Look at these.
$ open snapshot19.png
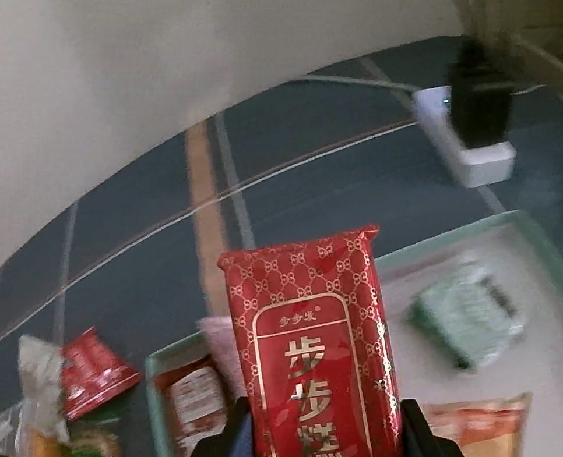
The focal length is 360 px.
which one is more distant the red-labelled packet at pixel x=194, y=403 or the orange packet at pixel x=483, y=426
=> The red-labelled packet
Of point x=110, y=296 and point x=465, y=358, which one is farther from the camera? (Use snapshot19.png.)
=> Point x=110, y=296
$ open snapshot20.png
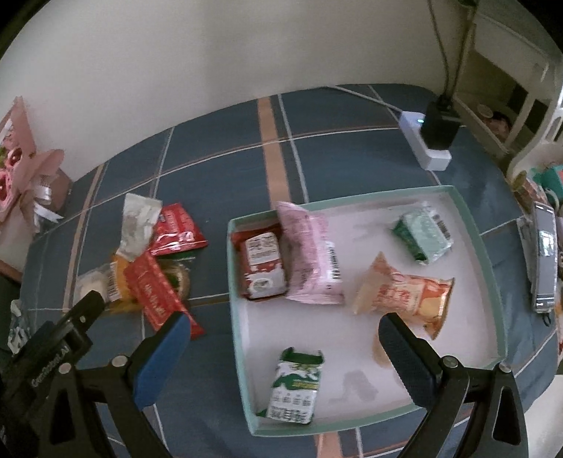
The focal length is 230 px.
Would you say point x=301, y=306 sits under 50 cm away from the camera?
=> Yes
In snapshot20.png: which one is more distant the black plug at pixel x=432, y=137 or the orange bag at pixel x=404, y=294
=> The black plug
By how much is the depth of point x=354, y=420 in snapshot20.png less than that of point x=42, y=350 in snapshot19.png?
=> 8.9 cm
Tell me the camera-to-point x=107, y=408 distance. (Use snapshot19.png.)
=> 25.0 cm
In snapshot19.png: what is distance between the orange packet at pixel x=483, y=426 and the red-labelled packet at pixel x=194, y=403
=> 17.8 cm
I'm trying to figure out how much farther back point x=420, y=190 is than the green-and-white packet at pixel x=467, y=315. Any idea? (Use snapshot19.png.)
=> 10.0 cm
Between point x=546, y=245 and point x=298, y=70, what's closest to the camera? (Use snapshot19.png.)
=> Point x=546, y=245
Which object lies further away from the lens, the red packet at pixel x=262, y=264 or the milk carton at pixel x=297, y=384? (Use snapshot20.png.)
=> The red packet
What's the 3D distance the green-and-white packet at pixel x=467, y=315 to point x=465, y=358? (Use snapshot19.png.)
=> 2.6 cm
